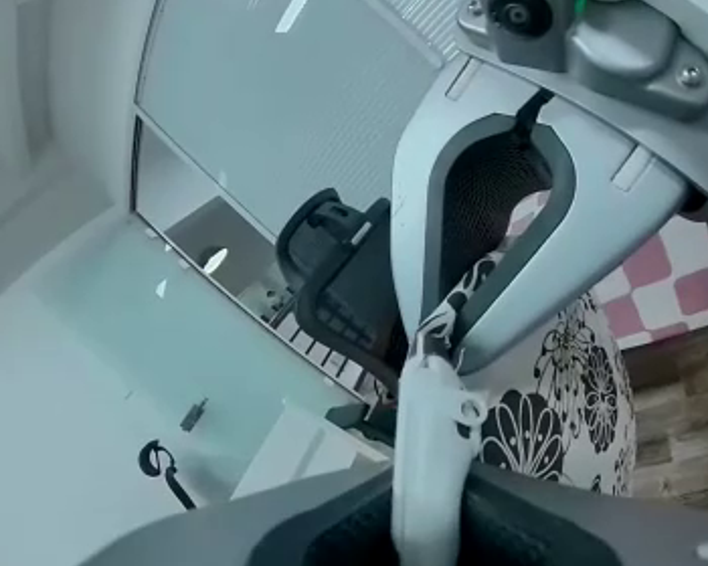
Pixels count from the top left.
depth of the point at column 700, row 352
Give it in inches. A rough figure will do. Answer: Approximately 23 inches
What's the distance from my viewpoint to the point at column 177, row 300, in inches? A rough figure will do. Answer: Approximately 81 inches
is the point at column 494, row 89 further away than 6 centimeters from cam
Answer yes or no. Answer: Yes
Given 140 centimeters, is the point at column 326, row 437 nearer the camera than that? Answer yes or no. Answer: Yes
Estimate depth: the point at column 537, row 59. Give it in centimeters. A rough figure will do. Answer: Approximately 7 centimeters
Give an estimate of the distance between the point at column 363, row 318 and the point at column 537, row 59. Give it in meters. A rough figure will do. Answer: Approximately 0.71 meters
